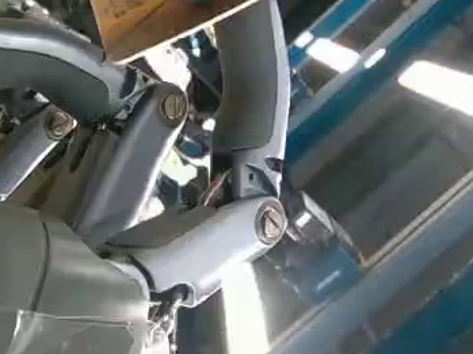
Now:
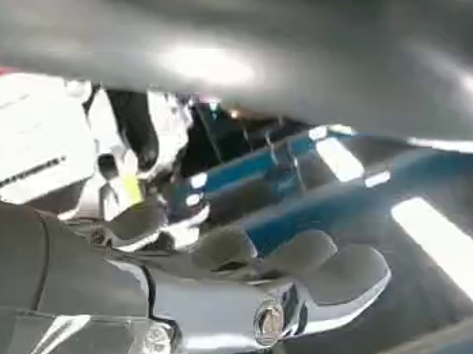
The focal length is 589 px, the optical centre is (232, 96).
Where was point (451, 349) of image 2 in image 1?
out of view
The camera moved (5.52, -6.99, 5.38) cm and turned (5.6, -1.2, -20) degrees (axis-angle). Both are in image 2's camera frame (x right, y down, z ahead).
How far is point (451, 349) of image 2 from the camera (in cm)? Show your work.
Same point in image 1: out of view, so can't triangulate
Depth ~ 221.4 cm
